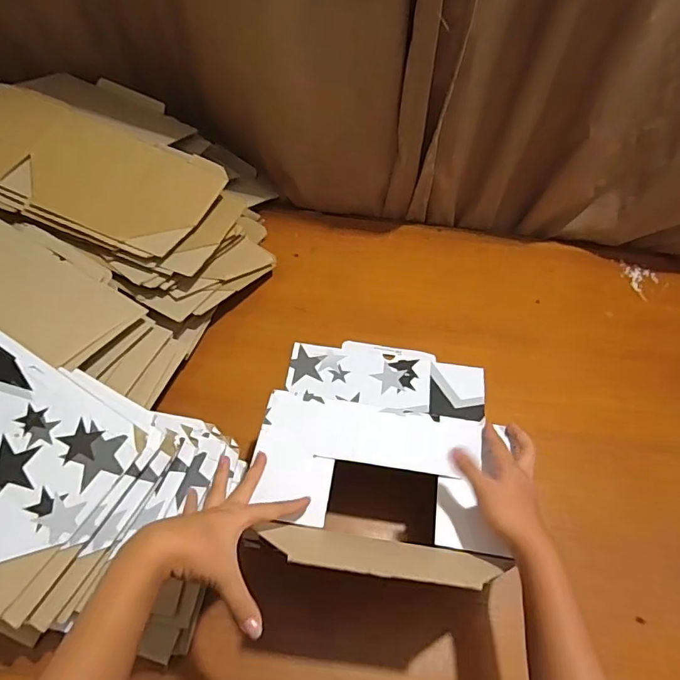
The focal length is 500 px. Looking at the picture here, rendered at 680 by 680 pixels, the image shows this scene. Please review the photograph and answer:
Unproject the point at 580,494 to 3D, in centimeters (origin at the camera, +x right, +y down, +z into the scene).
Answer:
(29.7, 19.0, 61.3)

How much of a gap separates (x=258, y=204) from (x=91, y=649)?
0.693m

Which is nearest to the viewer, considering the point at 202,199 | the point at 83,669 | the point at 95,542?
the point at 83,669

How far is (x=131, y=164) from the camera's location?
72.6cm

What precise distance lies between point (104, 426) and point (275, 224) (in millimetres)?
478

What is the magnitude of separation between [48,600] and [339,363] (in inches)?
16.53

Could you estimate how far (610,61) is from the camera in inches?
24.42

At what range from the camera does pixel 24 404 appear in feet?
1.673

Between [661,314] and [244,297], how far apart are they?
67.1 cm

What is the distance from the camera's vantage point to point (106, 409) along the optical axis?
51.4 cm

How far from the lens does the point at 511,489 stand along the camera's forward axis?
0.445 meters

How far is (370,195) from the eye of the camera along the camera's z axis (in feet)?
2.734

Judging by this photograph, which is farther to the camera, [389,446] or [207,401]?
[207,401]

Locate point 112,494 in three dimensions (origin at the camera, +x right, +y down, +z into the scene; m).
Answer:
(-0.222, 0.151, 0.485)

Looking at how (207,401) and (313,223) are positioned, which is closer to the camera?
(207,401)

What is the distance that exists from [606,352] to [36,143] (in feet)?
2.949

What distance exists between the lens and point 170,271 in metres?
0.657

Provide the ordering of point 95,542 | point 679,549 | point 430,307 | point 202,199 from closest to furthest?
point 95,542, point 679,549, point 202,199, point 430,307

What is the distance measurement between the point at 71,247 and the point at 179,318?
6.82 inches

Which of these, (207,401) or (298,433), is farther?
(207,401)

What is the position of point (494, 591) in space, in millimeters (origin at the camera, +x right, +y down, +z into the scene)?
(166, 271, 536)

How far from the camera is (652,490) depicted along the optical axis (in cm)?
61.6

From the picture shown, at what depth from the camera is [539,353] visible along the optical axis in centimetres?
75.8
